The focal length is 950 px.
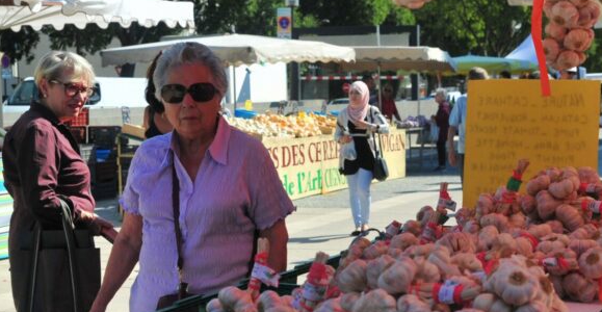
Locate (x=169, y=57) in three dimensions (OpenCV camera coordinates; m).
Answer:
(-0.45, -0.34, 3.32)

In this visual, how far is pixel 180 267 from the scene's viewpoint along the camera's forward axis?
10.9 feet

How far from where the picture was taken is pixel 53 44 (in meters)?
37.1

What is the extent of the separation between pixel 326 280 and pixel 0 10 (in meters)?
11.7

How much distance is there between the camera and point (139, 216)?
3542 millimetres

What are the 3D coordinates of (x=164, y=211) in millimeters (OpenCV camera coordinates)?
(-471, 194, 3329)

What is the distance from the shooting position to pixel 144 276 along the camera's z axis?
11.2 feet

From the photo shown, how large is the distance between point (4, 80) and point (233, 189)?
32086 millimetres

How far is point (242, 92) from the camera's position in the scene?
3021 centimetres

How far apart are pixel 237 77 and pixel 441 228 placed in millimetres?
27619

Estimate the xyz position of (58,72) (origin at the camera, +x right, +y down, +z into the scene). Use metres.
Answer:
(-1.08, -0.38, 4.35)

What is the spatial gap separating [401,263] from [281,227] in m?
1.23

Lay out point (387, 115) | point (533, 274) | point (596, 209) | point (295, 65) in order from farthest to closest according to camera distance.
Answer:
point (295, 65) > point (387, 115) > point (596, 209) > point (533, 274)

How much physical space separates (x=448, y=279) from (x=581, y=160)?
1928 millimetres

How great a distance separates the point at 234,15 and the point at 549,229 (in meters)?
43.0

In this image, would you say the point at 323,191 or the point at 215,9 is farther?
the point at 215,9

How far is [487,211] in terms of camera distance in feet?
11.6

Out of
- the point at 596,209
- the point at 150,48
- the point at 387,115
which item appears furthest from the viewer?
the point at 387,115

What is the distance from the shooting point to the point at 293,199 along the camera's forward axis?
14054 millimetres

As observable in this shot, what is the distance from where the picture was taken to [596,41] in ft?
180

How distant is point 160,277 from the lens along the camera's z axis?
335 centimetres
